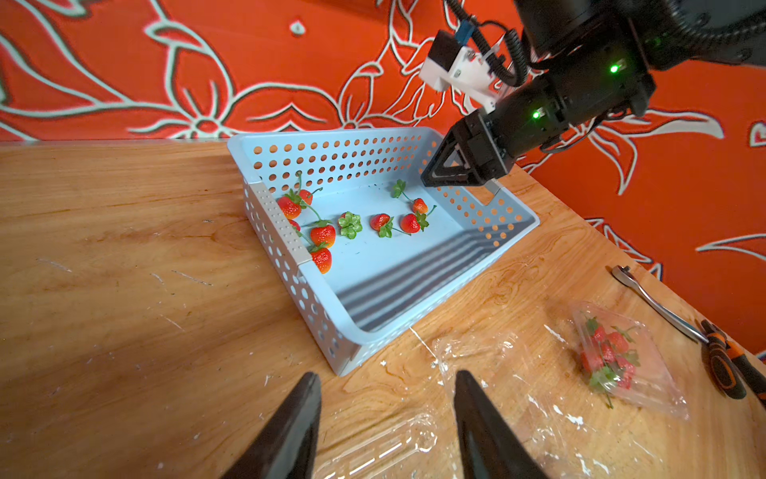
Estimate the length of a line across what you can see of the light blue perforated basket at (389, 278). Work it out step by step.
Real span ≈ 20.7 cm
Opposite edges: (315, 131), (442, 302)
Span in pixels = √((442 - 315)² + (302 - 131)²) = 213 px
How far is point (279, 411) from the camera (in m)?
0.07
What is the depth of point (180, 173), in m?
0.30
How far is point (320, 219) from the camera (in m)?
0.31
